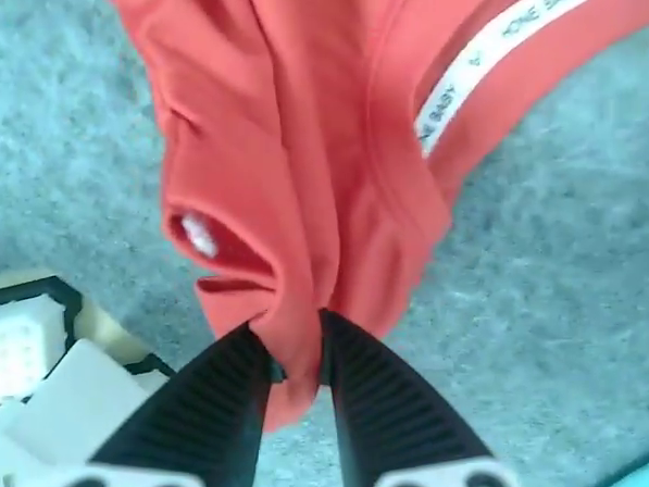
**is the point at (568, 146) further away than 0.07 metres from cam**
Yes

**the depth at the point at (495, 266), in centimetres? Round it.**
18 centimetres

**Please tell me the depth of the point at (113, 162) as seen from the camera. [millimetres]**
178 millimetres

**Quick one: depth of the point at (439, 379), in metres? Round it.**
0.21 metres

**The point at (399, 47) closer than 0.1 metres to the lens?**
No

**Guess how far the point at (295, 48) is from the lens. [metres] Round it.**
0.14 metres

